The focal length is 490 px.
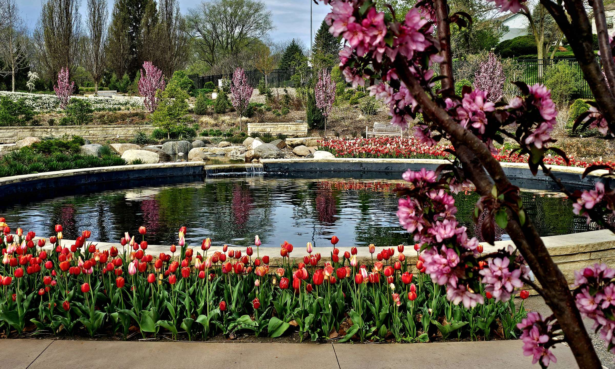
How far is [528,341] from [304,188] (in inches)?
424

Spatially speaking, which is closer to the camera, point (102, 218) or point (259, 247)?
point (259, 247)

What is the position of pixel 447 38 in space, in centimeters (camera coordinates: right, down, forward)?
(50, -52, 175)

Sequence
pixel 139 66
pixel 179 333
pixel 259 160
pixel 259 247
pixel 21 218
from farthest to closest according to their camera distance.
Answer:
1. pixel 139 66
2. pixel 259 160
3. pixel 21 218
4. pixel 259 247
5. pixel 179 333

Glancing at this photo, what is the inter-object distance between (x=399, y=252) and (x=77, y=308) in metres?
2.34

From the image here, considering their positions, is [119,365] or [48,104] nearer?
[119,365]

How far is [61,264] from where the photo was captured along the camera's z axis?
11.1 ft

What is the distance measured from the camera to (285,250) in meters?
3.68

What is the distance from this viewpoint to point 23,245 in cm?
398

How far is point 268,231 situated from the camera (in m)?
7.48

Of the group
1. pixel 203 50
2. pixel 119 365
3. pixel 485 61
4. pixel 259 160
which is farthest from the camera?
pixel 203 50

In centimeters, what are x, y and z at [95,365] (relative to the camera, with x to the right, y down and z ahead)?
(-125, 107, 290)

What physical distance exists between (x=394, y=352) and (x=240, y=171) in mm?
13561

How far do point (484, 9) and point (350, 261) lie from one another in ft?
114

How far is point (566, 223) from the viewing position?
777 cm

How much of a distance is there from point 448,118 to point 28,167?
13.1 meters

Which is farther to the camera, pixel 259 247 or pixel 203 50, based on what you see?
pixel 203 50

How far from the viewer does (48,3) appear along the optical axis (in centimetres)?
3450

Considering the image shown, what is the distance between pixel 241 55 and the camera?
148ft

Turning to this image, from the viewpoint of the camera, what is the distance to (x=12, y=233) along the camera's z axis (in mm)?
7066

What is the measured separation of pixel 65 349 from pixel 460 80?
79.0 ft

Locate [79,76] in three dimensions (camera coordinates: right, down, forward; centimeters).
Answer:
(-2298, -1086, 4962)

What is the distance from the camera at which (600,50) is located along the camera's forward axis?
1688 mm
